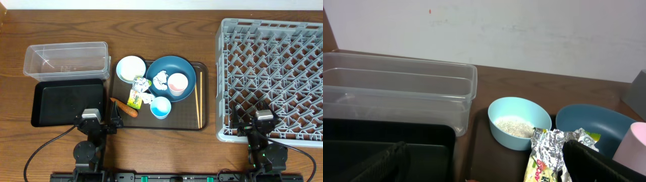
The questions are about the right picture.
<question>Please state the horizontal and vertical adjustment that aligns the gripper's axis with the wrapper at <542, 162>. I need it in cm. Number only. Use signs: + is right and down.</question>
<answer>8.3, 12.5</answer>
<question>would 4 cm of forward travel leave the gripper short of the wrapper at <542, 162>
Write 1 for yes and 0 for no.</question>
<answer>1</answer>
